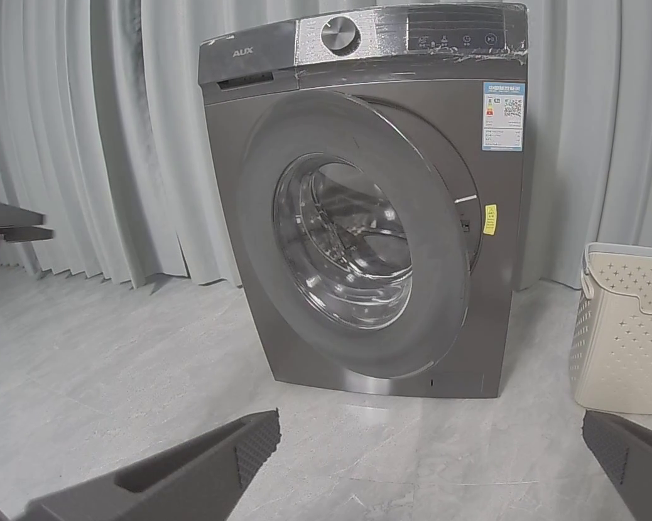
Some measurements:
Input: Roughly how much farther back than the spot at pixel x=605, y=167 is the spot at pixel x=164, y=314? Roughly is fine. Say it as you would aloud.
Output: sixty centimetres
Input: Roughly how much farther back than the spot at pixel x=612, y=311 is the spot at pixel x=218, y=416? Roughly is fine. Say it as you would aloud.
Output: thirty-eight centimetres
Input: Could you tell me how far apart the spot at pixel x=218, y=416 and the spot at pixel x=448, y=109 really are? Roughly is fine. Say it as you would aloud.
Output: ninety centimetres
